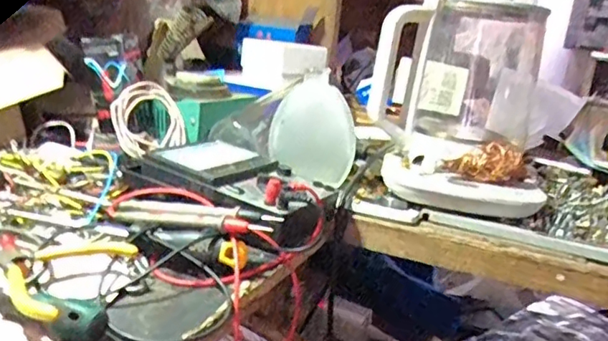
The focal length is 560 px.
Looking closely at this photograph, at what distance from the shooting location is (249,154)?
0.592m

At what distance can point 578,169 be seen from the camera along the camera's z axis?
653 mm

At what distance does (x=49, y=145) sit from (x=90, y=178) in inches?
2.96

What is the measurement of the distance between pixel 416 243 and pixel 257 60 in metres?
0.408

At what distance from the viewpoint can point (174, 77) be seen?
699mm

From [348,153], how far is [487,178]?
0.148m

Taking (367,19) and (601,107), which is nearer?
(367,19)

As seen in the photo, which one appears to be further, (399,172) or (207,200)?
(399,172)

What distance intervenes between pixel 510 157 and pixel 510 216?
6.6 cm

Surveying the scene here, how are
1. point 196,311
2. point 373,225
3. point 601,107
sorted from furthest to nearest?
point 601,107, point 373,225, point 196,311

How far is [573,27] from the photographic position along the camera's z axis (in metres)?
2.351

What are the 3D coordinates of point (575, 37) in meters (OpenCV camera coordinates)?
(1.165, -0.571, 2.413)

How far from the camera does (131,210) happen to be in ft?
1.566

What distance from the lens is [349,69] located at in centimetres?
144.2

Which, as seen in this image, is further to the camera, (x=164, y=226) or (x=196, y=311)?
(x=164, y=226)

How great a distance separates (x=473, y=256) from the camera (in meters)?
0.525

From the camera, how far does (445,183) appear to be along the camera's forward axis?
57.3cm

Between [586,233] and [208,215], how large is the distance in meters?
0.360

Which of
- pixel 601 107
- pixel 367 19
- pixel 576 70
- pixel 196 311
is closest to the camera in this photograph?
pixel 196 311

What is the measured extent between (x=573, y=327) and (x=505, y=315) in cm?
9.7

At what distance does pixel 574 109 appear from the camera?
0.699 metres

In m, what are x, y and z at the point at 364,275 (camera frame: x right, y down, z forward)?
(0.094, 0.163, 0.874)

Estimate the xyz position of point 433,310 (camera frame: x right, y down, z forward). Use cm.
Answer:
(19.8, 21.4, 85.9)
